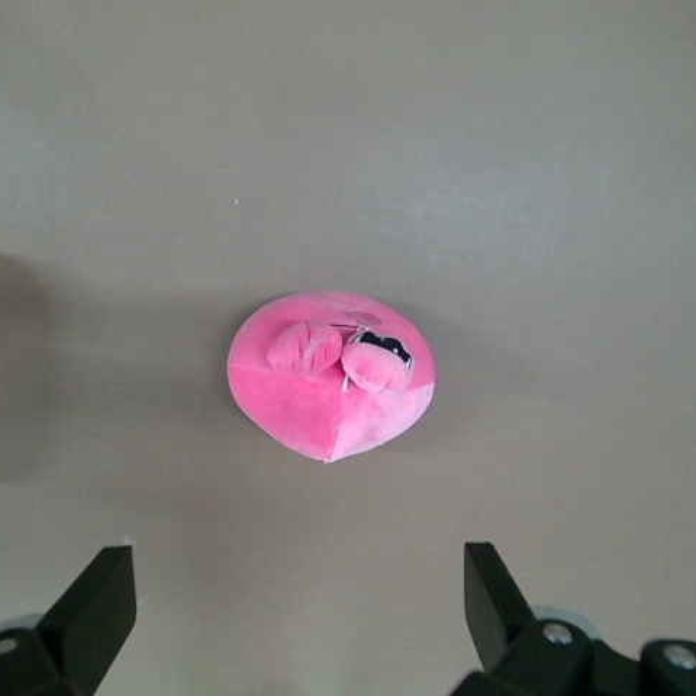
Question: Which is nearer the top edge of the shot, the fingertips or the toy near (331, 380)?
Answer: The toy near (331, 380).

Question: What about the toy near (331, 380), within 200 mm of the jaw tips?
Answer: No.

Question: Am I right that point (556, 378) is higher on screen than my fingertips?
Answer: Yes.

